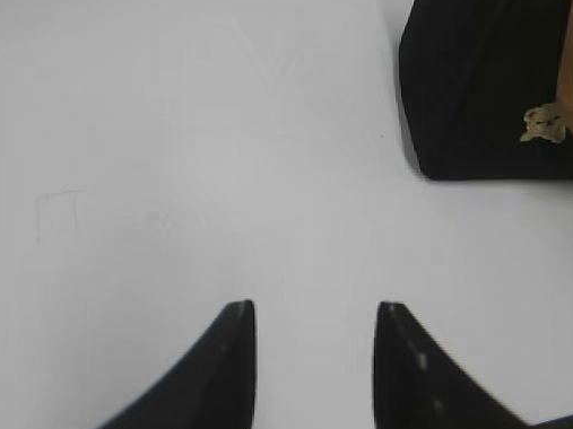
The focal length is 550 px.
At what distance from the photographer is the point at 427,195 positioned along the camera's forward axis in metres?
0.393

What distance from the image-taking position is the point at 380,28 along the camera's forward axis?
0.482 m

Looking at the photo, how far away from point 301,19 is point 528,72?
245 millimetres

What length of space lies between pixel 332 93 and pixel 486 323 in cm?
21.3

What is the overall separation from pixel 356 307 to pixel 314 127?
0.150 metres

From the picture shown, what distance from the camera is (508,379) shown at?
0.328 m

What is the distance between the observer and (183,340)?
347mm

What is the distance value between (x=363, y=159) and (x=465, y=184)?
7.6 cm

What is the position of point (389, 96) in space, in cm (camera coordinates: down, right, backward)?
(-9.5, 8.3, -44.1)

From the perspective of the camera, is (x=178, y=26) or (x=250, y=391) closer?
(x=250, y=391)

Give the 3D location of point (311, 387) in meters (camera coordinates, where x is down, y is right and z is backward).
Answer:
(0.102, 0.015, -0.330)

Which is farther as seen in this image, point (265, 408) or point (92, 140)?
point (92, 140)

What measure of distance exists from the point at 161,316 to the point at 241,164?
0.410 ft

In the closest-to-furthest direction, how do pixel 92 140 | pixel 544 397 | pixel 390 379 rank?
pixel 390 379 → pixel 544 397 → pixel 92 140

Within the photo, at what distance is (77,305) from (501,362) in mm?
264

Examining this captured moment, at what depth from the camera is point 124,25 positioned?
49.0cm

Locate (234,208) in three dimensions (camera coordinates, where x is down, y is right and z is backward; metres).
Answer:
(-0.004, -0.037, -0.394)

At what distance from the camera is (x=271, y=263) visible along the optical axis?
37.1 cm

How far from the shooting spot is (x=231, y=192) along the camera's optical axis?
400mm

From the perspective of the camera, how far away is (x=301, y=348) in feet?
1.120

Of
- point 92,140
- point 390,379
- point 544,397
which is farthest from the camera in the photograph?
point 92,140

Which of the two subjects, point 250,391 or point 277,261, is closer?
point 250,391

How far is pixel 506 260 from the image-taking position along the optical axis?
0.366 meters
